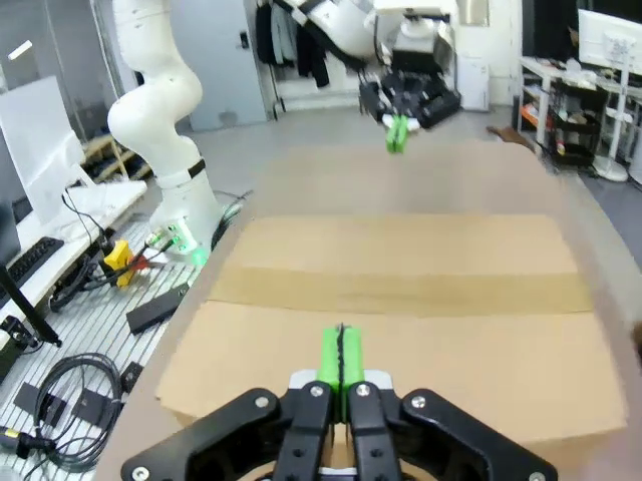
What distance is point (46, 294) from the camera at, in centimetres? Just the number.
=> 74.8
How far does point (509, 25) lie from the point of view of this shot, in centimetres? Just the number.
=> 281.0
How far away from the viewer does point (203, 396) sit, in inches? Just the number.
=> 9.4
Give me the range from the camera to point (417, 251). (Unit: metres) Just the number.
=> 0.335
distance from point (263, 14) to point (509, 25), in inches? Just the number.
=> 99.0
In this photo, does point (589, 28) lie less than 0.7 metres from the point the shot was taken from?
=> no
